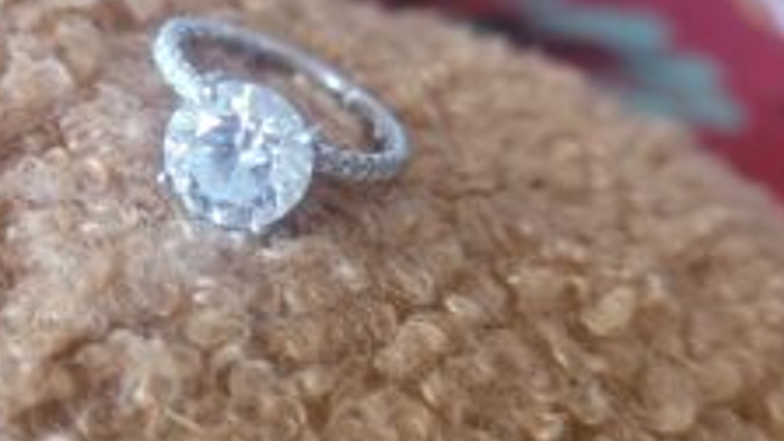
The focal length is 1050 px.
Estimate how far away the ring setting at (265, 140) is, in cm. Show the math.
Endpoints: (161, 143), (408, 141)
Physical span ≈ 1.7 cm
Span in pixels = sqrt((408 - 161)^2 + (143 - 141)^2) = 247 px
Depth = focal length * physical span / span in pixels = 1050 * 1.7 / 247 = 7.2 cm
